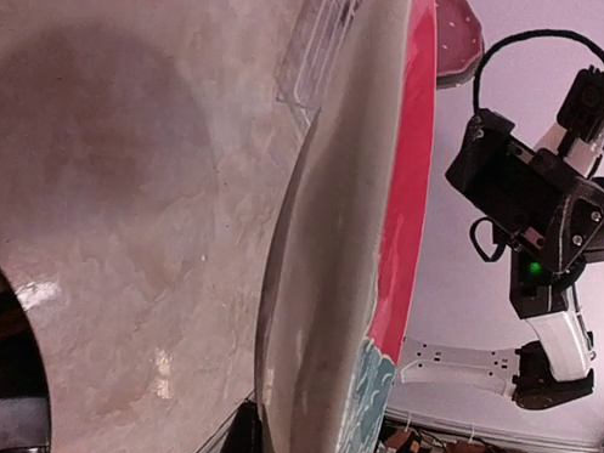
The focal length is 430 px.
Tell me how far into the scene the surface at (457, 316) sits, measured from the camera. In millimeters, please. 820
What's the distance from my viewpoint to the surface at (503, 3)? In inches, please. 27
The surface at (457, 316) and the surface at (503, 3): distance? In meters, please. 0.63
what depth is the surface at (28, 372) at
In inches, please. 6
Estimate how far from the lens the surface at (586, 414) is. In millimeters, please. 761
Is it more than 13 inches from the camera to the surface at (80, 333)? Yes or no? no
